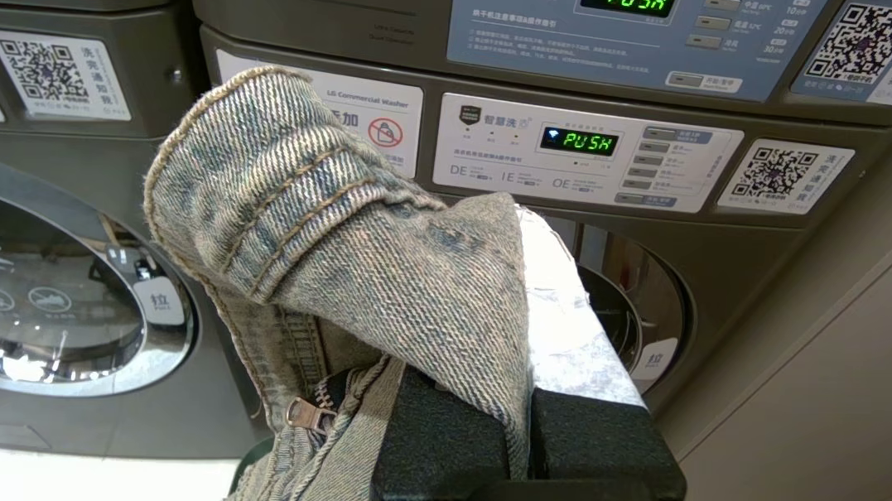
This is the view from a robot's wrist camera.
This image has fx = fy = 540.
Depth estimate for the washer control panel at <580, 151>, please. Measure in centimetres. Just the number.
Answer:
51.6
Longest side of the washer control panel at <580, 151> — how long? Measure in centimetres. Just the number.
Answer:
28.2
